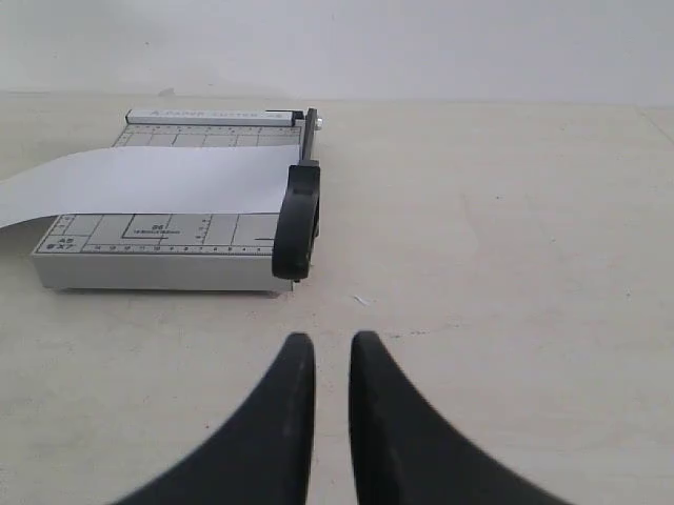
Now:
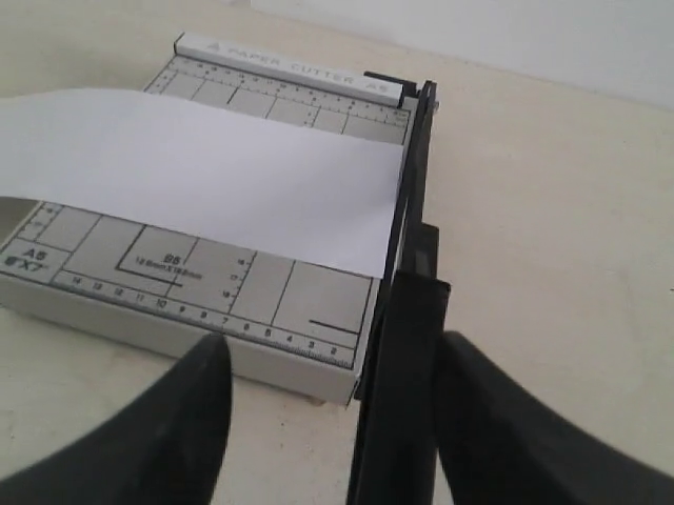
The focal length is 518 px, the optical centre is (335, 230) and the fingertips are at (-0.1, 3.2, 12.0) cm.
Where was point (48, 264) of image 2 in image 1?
[76, 243]
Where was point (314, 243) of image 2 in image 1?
[249, 203]
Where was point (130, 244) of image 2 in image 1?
[127, 225]
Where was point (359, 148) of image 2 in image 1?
[269, 151]
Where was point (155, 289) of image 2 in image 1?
[151, 243]
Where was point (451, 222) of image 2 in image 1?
[343, 189]
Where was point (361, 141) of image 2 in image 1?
[270, 147]
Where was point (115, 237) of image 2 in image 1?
[116, 223]
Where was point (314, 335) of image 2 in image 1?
[259, 245]
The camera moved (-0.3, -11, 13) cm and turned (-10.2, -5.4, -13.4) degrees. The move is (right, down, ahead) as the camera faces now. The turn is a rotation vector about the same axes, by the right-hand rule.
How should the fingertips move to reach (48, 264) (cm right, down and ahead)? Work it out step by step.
Same point in image 1: (76, 243)
Lens distortion: small
With the camera's turn undone = (76, 243) rotated by (10.2, 5.4, 13.4) degrees = (144, 98)
Shift in y = 98 - 264 = -166 px
Pixels from centre = 98 - 230 = -132 px
Depth = (focal length * move down - pixels from centre * move ahead) / shift = (518 * (-11) - (-132) * 13) / (-166) = (-5698 - (-1716)) / (-166) = -3982 / (-166) = 24.0 cm
Right of the camera ~ -13.1 cm
Down from the camera ~ 1.5 cm
From the fingertips = (right, down, depth) - fingertips = (-13.1, 1.5, 24.0) - (-0.1, 3.2, 12.0) = (-13.0, -1.7, 12.0) cm
Would closing now pinch that exact spot? no
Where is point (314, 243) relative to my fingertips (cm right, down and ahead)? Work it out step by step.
Same point in image 1: (249, 203)
Lens distortion: small
With the camera's turn undone = (249, 203) rotated by (10.2, 5.4, 13.4) degrees = (316, 96)
Shift in y = 96 - 243 = -147 px
Pixels from centre = 96 - 230 = -134 px
Depth = (focal length * move down - pixels from centre * move ahead) / shift = (518 * (-11) - (-134) * 13) / (-147) = (-5698 - (-1742)) / (-147) = -3956 / (-147) = 26.9 cm
Right of the camera = (x - centre x) * depth / focal length = (314 - 335) * 26.9 / 518 = -1.1 cm
Down from the camera = (y - centre y) * depth / focal length = (243 - 230) * 26.9 / 518 = 0.7 cm
From the fingertips = (right, down, depth) - fingertips = (-1.1, 0.7, 26.9) - (-0.1, 3.2, 12.0) = (-1.0, -2.5, 14.9) cm
Would closing now pinch that exact spot? no
